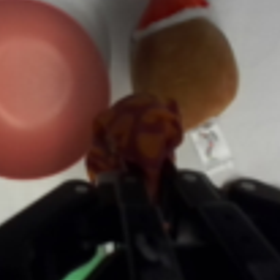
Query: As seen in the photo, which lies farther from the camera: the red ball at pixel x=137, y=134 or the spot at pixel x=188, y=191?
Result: the red ball at pixel x=137, y=134
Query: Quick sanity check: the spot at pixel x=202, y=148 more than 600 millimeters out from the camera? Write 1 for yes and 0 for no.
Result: 0
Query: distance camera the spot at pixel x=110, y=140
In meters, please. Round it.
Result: approximately 0.15 meters
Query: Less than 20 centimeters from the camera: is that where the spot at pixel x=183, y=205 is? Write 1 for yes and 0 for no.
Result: 1
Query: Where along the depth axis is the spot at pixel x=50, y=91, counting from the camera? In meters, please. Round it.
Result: approximately 0.35 meters
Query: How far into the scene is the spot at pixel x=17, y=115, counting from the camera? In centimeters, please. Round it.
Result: approximately 36 centimeters
